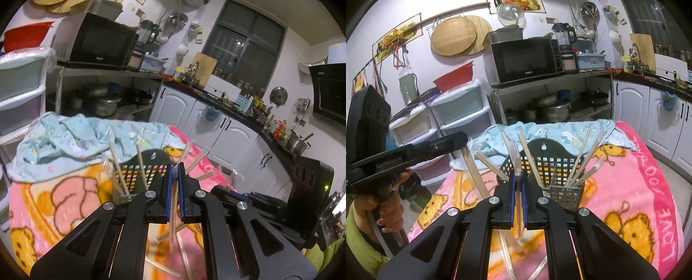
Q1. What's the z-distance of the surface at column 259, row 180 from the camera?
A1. 92cm

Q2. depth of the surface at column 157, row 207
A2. 7cm

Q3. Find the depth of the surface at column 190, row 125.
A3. 151cm

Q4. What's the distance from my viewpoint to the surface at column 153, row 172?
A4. 32cm

